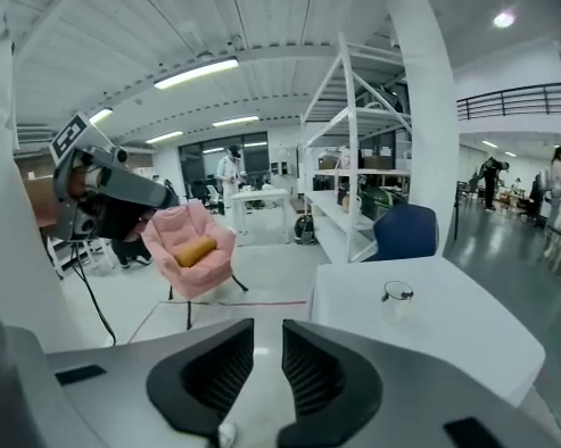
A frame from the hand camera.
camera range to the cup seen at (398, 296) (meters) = 0.36
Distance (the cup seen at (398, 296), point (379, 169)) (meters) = 1.07
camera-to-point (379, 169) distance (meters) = 1.16
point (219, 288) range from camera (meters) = 1.71
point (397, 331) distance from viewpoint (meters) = 0.36
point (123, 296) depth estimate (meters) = 1.50
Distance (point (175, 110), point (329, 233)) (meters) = 4.95
